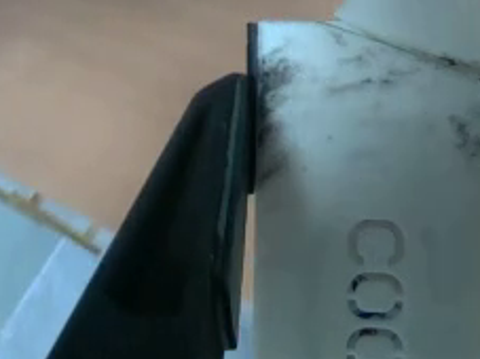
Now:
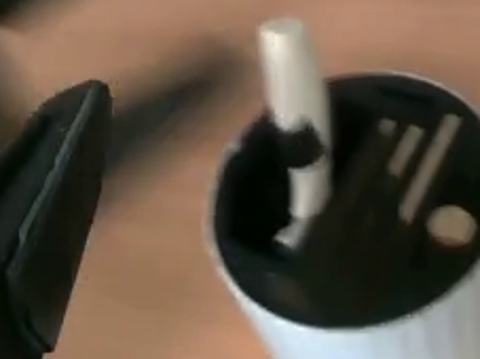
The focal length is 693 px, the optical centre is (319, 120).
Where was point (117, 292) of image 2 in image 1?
hidden
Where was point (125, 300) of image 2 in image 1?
hidden
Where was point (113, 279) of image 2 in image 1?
hidden
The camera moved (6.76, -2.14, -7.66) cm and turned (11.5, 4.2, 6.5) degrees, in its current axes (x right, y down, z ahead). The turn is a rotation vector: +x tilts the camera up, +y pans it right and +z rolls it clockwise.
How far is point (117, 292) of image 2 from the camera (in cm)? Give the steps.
Match in image 1: hidden, so can't triangulate
Depth ≈ 56.8 cm
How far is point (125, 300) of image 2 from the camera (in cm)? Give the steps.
Match in image 1: hidden, so can't triangulate
Depth ≈ 55.9 cm
